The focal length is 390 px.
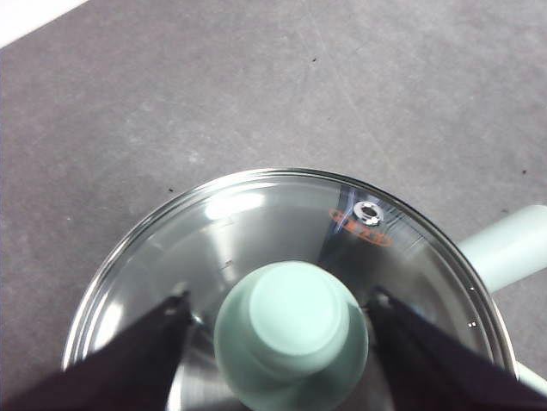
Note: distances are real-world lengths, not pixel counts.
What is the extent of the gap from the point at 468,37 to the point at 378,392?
1.550 ft

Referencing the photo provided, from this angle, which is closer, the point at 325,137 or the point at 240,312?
the point at 240,312

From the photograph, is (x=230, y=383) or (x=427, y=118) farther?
(x=427, y=118)

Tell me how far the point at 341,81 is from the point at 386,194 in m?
0.282

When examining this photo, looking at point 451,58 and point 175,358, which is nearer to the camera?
point 175,358

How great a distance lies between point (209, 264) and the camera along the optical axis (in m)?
0.164

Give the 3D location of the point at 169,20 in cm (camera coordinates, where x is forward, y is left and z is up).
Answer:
(47.5, 12.4, 22.3)

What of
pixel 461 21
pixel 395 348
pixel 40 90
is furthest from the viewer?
pixel 461 21

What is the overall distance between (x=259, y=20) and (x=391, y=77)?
17.6 centimetres

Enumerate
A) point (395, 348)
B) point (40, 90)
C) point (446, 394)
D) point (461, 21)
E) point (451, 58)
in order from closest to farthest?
point (446, 394) → point (395, 348) → point (40, 90) → point (451, 58) → point (461, 21)

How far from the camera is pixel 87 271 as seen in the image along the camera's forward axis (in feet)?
1.010

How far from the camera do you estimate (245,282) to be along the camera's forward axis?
118 mm

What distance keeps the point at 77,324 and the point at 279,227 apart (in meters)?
0.086

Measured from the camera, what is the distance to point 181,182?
0.352 meters

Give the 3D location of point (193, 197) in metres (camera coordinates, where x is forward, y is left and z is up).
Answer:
(0.171, 0.035, 0.003)

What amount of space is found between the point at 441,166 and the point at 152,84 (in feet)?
0.997

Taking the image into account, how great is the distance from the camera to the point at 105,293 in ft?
0.500

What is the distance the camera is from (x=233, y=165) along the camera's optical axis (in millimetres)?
363

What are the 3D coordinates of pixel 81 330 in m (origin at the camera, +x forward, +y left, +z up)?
(0.146, 0.071, -0.046)

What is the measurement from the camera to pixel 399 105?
1.333 feet

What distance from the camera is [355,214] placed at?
17.0 centimetres

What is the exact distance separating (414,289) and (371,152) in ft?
0.780

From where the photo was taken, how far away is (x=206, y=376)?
0.467ft
